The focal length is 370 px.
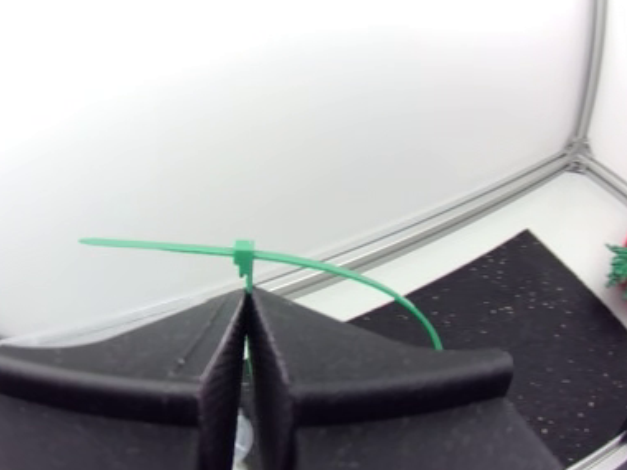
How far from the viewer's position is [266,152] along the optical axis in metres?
0.464

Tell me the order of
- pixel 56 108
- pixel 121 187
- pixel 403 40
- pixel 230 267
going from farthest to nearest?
pixel 230 267 > pixel 403 40 > pixel 121 187 > pixel 56 108

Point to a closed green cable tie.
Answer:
(245,258)

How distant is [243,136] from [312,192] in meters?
0.142

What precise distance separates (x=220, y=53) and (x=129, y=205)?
217 millimetres

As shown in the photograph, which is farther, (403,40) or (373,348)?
(403,40)

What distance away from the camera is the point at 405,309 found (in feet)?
1.789

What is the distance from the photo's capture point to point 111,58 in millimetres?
312

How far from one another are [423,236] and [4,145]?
25.39 inches

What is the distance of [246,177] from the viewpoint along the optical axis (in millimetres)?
473

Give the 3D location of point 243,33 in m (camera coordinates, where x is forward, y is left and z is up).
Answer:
(0.359, 0.070, 0.218)

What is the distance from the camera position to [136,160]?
1.290 feet

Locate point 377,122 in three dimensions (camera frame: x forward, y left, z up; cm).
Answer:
(51.2, -9.4, 15.6)

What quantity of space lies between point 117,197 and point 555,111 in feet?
2.942

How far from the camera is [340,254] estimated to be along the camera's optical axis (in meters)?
0.611

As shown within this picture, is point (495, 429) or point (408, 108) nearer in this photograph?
point (495, 429)

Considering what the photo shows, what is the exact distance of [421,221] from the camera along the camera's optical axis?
0.656m

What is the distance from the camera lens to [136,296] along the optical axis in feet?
1.688
